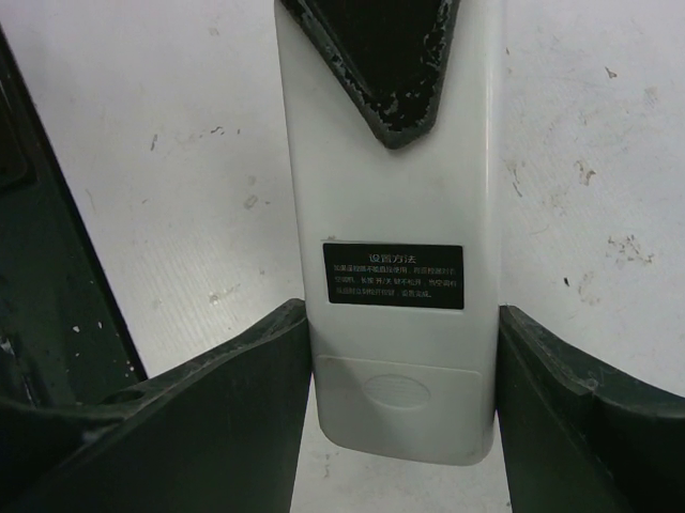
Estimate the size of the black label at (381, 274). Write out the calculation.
Real size ~ 3.6 cm
Endpoints: (326, 272), (462, 278)
Apparent size = sqrt((462 - 326)**2 + (278 - 272)**2) = 136 px
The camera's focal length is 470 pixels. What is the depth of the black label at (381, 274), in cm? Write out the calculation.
Depth = focal length * real size / apparent size = 470 * 3.6 / 136 = 12.4 cm
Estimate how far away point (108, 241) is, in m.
0.32
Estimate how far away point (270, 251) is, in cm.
33.1
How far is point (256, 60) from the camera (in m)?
0.36
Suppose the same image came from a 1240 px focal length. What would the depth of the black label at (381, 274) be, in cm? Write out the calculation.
Depth = focal length * real size / apparent size = 1240 * 3.6 / 136 = 32.8 cm
